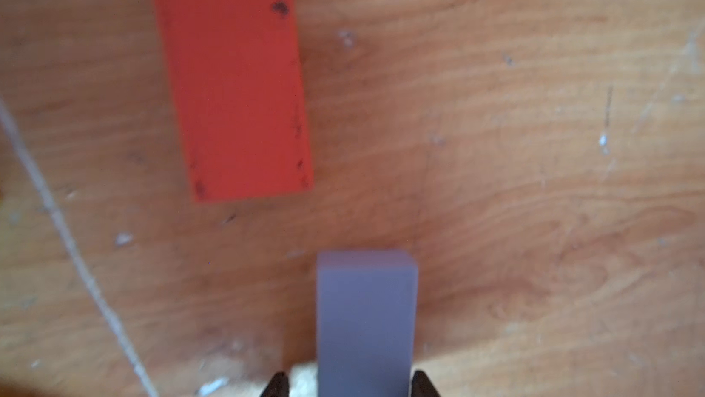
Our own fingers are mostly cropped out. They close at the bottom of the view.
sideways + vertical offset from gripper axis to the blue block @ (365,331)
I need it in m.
right by 0.00 meters / up by 0.03 meters
